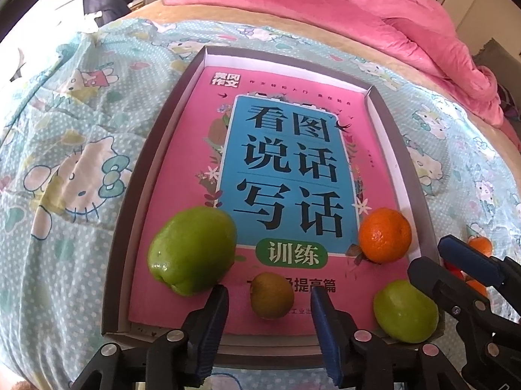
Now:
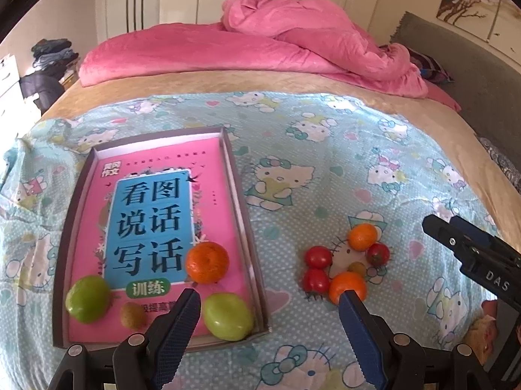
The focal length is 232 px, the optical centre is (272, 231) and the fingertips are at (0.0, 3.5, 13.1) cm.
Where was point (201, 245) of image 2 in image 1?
[391, 211]
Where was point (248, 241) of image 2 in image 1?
[418, 222]
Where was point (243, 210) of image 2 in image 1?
[411, 183]
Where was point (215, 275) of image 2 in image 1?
[400, 254]
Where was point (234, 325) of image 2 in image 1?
[428, 325]
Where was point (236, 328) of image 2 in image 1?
[428, 329]
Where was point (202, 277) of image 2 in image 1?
[392, 253]
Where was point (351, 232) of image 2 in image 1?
[474, 241]
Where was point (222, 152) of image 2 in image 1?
[369, 111]
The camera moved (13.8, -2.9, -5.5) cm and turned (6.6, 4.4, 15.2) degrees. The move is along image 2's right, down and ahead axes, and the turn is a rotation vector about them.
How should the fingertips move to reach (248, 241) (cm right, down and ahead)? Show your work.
Same point in image 1: (418, 222)
Lens distortion: too large to triangulate
Depth by eye ≈ 24.0 cm
Right of the camera = (x - centre x) · depth / focal length = (248 - 272) · 24.0 / 232 = -2.5 cm
Down from the camera = (y - centre y) · depth / focal length = (241 - 231) · 24.0 / 232 = 1.0 cm
Offset = (right, down, depth) - fingertips = (-2.5, 1.0, 24.0) - (0.0, 3.5, 13.1) = (-2.5, -2.5, 10.9) cm
Between the fingers? no
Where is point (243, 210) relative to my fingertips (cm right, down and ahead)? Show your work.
Same point in image 1: (411, 183)
Lens distortion: too large to triangulate
Depth by eye ≈ 25.8 cm
Right of the camera = (x - centre x) · depth / focal length = (243 - 272) · 25.8 / 232 = -3.2 cm
Down from the camera = (y - centre y) · depth / focal length = (210 - 231) · 25.8 / 232 = -2.3 cm
Offset = (right, down, depth) - fingertips = (-3.2, -2.3, 25.8) - (0.0, 3.5, 13.1) = (-3.2, -5.8, 12.7) cm
Between the fingers? no
